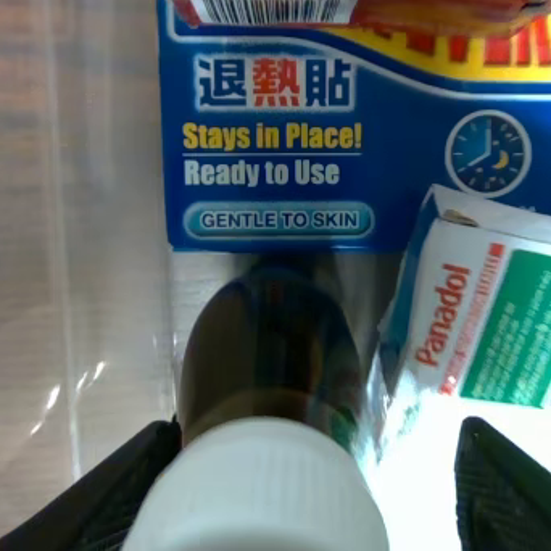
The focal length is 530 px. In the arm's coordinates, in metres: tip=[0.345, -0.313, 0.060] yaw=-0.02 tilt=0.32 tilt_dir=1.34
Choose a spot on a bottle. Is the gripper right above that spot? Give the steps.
Bottle: at (261, 487)
Where the gripper would land: (287, 339)
Error right in the image ≈ -0.006 m
Error up in the image ≈ 0.013 m (measured in the arm's xy plane; from this camera angle, the point appears below the landing spot)
Image right, in the arm's axes = (cos(yaw), sin(yaw)) = (cos(-0.02), sin(-0.02)) = (1.000, -0.020)
Image up, in the arm's axes = (-sin(yaw), cos(yaw)) = (0.020, 1.000)
Move = error right · image right + error up · image up = -0.006 · (1.000, -0.020) + 0.013 · (0.020, 1.000) = (-0.006, 0.013) m
Goal = tip + move = (0.345, -0.313) + (-0.006, 0.013) = (0.339, -0.300) m
Distance to move = √((-0.006)² + 0.013²) = 0.014 m
Lined up (within 0.02 m)? 0.014 < 0.02, so yes
